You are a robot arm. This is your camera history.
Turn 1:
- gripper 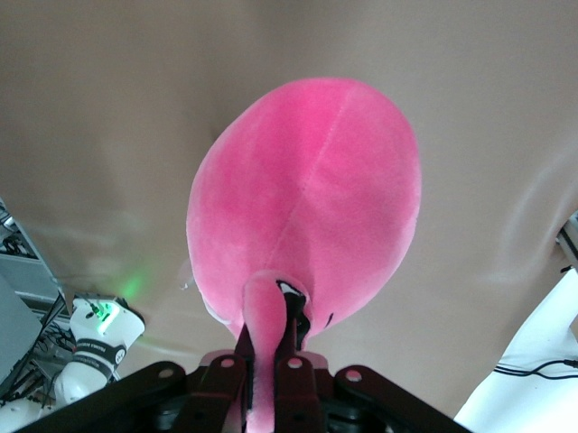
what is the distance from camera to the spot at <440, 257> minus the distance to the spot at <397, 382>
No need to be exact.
Around -318mm.
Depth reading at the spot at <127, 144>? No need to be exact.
Around 641mm.
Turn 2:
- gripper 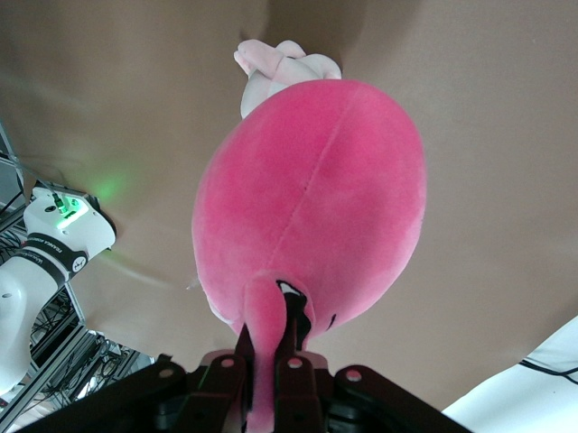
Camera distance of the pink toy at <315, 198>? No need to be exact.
Around 163mm.
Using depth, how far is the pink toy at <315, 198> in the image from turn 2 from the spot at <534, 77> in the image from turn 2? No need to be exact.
Around 395mm.
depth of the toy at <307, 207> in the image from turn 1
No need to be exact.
Around 172mm.
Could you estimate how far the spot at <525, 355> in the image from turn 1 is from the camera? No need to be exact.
Around 809mm.
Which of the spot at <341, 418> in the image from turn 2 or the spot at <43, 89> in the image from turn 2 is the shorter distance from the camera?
The spot at <341, 418> in the image from turn 2.
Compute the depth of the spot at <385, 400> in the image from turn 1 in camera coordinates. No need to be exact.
Around 98mm.
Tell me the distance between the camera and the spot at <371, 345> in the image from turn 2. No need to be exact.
Around 857mm.
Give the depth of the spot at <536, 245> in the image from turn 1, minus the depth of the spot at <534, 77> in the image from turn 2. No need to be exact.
207mm.
